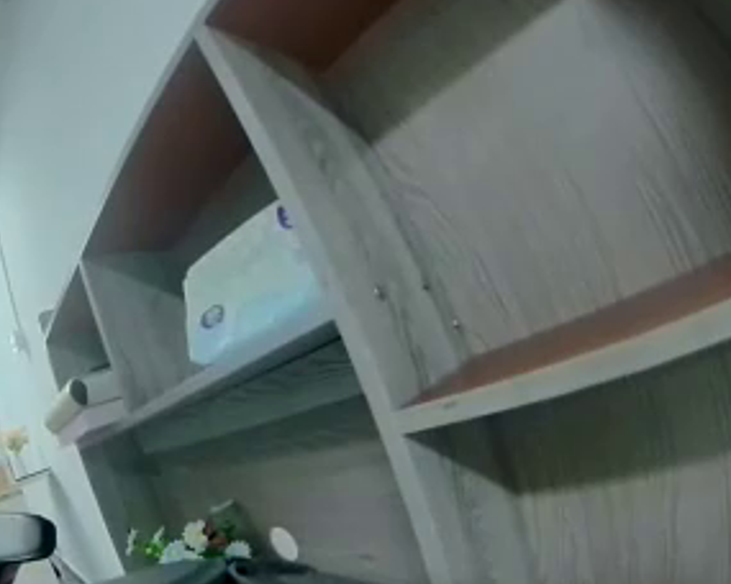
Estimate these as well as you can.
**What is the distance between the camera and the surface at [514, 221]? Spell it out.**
Twenty-eight centimetres.

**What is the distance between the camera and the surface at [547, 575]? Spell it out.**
Twenty-seven centimetres.

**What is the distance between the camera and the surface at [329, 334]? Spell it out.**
Twenty-five centimetres.

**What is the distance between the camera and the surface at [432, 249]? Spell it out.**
Thirty-one centimetres.

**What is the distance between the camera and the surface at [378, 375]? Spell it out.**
Nineteen centimetres.

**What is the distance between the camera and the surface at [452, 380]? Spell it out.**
Twenty-two centimetres.

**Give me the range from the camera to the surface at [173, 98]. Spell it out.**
Twenty-seven centimetres.

